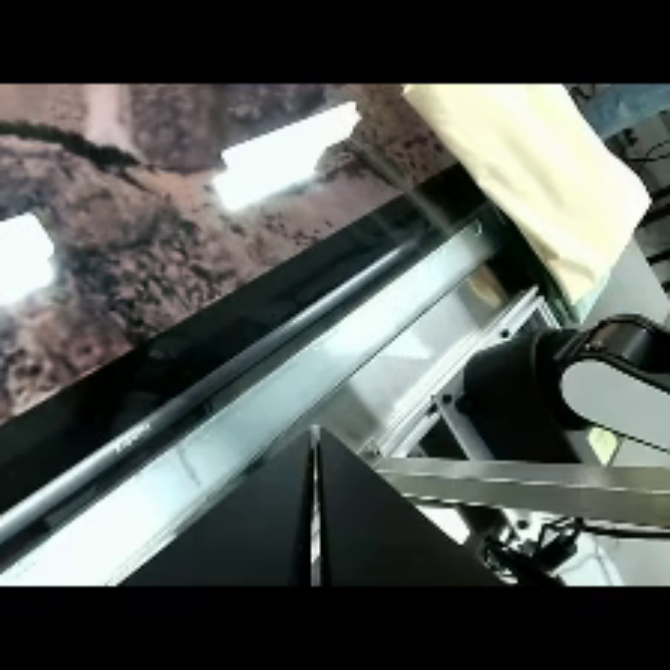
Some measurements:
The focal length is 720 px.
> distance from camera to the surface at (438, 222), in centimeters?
about 71.2 centimeters
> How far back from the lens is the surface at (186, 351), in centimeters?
about 48.9 centimeters
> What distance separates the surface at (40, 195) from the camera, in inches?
about 17.8 inches
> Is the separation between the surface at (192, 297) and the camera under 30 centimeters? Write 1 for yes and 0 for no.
0
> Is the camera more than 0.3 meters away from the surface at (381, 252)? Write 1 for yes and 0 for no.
1
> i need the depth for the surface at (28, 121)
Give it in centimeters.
about 46.1 centimeters
